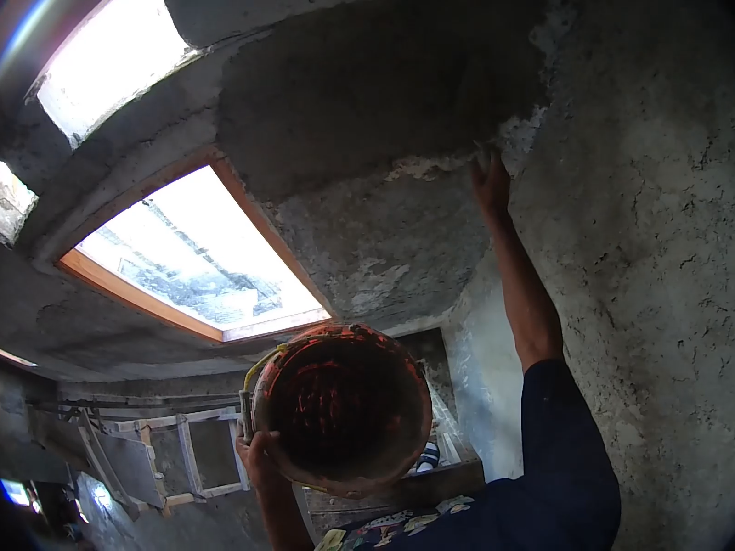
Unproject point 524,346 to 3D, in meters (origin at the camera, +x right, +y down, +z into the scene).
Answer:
(0.234, 0.107, 0.367)

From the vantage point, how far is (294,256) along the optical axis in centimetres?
83.4

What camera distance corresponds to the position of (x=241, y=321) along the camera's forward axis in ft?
4.68

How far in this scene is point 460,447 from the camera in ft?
1.68

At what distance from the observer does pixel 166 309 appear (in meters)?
1.05

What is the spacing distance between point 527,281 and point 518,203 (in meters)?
0.44

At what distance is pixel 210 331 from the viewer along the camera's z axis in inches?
52.28

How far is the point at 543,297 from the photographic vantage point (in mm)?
382

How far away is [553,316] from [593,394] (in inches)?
13.57

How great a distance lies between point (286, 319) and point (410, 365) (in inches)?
46.53

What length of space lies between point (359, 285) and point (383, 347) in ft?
2.16

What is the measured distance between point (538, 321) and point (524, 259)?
11.8 centimetres

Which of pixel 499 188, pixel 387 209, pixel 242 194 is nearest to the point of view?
pixel 499 188

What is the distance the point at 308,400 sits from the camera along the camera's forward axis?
55.8cm

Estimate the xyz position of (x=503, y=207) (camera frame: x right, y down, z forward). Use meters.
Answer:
(0.251, -0.127, 0.472)

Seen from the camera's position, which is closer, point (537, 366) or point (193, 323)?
point (537, 366)

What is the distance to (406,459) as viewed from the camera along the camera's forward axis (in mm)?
401

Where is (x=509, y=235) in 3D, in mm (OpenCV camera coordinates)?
(250, -70, 453)

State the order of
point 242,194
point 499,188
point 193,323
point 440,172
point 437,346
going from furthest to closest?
point 437,346 → point 193,323 → point 440,172 → point 242,194 → point 499,188

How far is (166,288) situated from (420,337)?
197.8cm

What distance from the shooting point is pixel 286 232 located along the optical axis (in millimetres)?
709

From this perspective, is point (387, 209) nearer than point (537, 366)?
No
